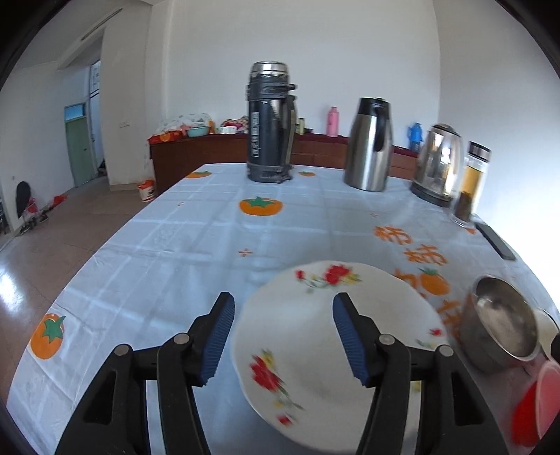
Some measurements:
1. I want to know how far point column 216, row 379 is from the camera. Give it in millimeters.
148 millimeters.
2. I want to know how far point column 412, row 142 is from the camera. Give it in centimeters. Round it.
207 centimeters.
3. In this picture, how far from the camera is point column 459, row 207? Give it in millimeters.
406 millimeters.
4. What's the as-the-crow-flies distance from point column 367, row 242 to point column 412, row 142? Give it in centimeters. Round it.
256 centimeters.
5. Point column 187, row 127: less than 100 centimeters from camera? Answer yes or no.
No.
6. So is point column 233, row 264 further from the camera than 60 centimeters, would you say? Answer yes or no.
No.
